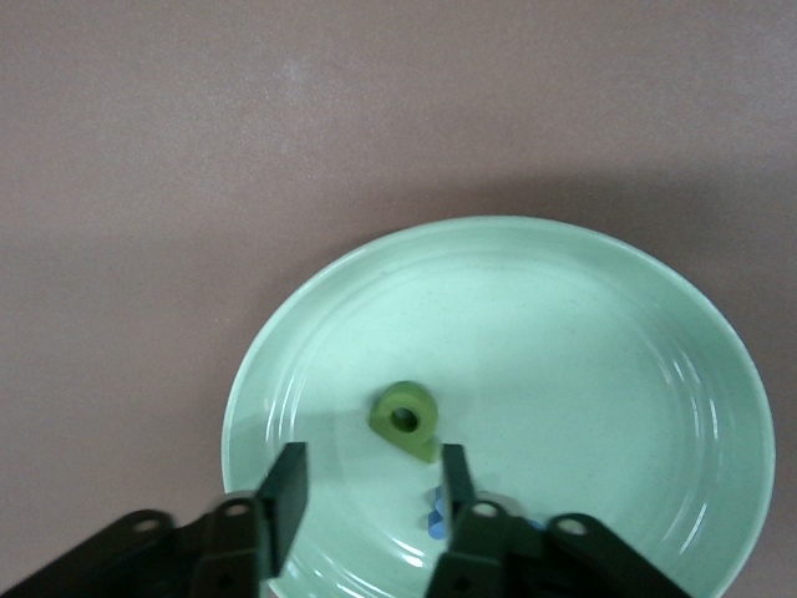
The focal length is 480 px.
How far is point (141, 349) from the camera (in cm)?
20.4
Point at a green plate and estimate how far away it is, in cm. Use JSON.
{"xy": [599, 393], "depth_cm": 18.8}
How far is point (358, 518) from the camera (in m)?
0.213
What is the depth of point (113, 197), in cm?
18.7
